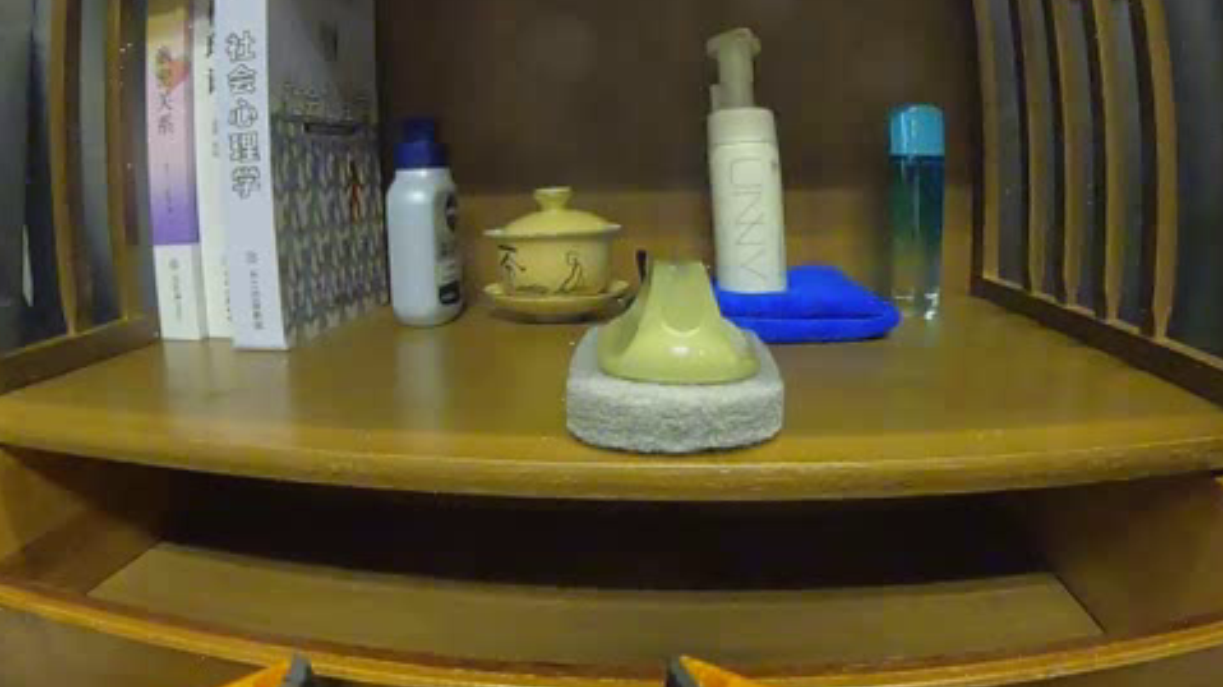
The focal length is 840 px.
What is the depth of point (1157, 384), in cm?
28.0
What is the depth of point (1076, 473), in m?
0.23
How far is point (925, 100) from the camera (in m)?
0.54
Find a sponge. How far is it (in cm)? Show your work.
Pixel: (639, 417)
Opposite edges: (567, 390), (782, 397)
Apparent span = sqrt((782 - 567)^2 + (397 - 390)^2) = 215 px
True span: about 7.2 cm
Distance from the camera = focal length * true span / apparent span = 840 * 7.2 / 215 = 28.1 cm
